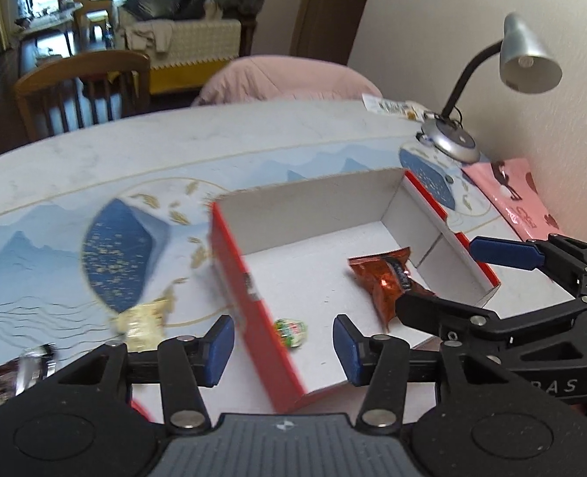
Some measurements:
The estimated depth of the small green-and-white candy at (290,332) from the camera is 341 mm.
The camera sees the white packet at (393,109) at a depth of 806 mm.
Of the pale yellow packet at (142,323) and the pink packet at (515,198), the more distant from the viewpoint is the pink packet.
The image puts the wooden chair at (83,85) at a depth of 2031 mm.
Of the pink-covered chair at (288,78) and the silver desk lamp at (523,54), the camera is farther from the pink-covered chair.
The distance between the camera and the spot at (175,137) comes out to 548 mm.
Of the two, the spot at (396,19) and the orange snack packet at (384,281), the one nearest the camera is the orange snack packet at (384,281).
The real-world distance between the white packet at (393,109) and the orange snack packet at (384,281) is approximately 610 mm.
